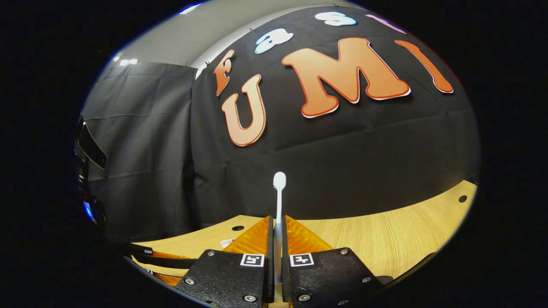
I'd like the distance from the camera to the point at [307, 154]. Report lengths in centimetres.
about 41.8 centimetres
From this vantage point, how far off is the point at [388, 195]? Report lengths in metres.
about 0.280 metres
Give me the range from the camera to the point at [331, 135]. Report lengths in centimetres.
about 36.2 centimetres
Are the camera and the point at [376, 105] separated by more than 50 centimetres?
no
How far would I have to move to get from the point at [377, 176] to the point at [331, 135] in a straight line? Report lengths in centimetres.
about 19.3 centimetres
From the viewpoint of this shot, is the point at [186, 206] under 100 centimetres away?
yes
